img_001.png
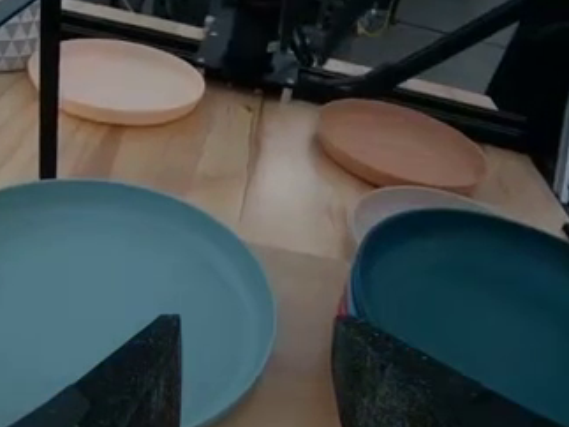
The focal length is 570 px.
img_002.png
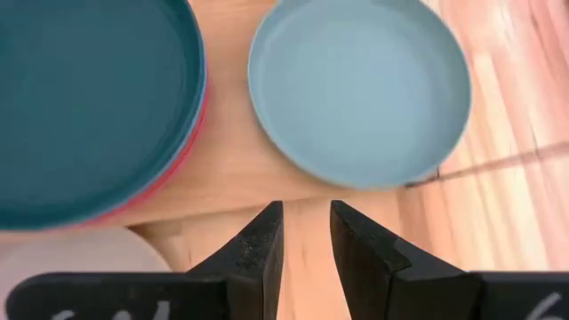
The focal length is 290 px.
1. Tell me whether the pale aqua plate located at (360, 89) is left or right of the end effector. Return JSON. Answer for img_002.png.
{"estimate": "right"}
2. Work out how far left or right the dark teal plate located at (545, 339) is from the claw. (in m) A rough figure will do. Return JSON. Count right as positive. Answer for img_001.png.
{"right_m": 0.17}
